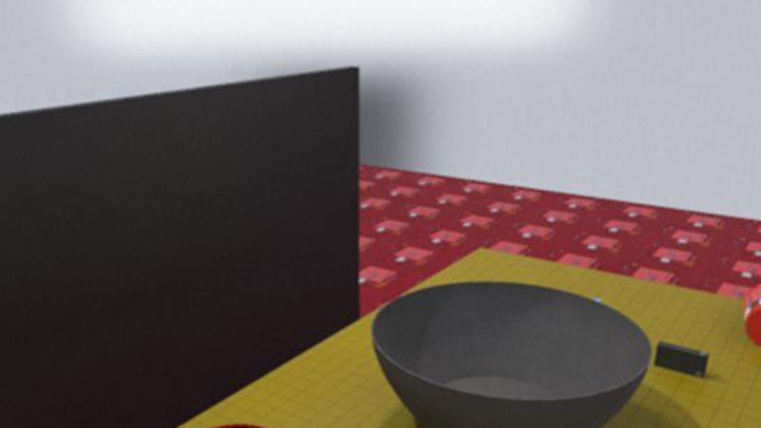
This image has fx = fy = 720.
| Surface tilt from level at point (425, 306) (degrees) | 73 |
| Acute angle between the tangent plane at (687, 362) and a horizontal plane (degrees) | 90 |
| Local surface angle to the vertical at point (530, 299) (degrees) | 15 |
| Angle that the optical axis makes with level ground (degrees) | 16 |
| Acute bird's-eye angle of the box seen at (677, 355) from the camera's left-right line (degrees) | 35 |
